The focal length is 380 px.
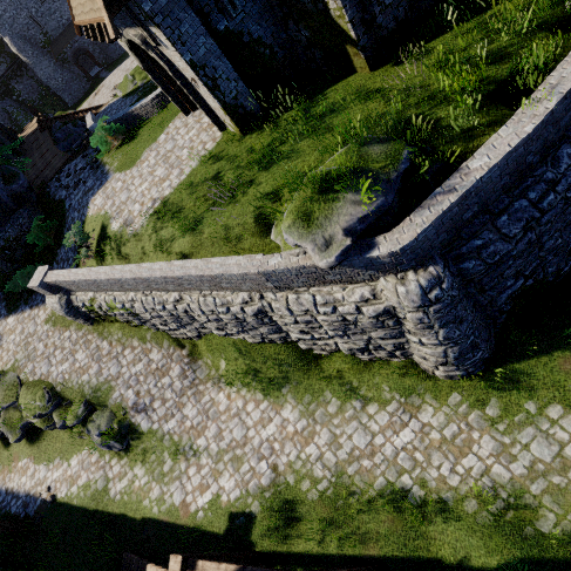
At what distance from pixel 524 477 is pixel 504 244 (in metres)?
5.08

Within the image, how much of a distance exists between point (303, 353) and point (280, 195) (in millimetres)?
4914

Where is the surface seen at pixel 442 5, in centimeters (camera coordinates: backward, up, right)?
(-966, 737, 410)

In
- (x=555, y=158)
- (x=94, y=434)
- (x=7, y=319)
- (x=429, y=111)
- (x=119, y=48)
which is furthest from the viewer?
(x=119, y=48)

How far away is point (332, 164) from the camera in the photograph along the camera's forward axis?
8.33 m

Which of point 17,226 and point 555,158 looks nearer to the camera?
point 555,158

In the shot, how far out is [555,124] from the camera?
24.0ft

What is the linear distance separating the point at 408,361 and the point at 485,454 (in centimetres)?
248

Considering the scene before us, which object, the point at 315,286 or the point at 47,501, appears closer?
the point at 315,286

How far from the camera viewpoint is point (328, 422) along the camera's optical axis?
11160mm

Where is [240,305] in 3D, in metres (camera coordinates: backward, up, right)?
(-10.36, -0.52, -1.26)

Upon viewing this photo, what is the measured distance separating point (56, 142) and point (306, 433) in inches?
1051

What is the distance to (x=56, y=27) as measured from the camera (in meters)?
42.5

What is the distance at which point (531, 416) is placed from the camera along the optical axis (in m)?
9.21

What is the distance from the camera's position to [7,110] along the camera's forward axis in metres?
45.7

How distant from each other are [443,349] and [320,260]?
3709mm

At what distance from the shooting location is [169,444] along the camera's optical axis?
43.3ft

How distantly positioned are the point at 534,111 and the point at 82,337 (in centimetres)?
1751

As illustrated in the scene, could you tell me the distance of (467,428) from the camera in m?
9.69

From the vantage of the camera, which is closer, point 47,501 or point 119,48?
point 47,501

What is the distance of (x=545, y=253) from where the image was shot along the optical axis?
337 inches

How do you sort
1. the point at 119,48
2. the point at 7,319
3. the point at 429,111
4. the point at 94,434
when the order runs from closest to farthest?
the point at 429,111, the point at 94,434, the point at 7,319, the point at 119,48

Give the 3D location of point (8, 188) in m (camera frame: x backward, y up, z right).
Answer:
(-18.40, 5.19, -14.82)
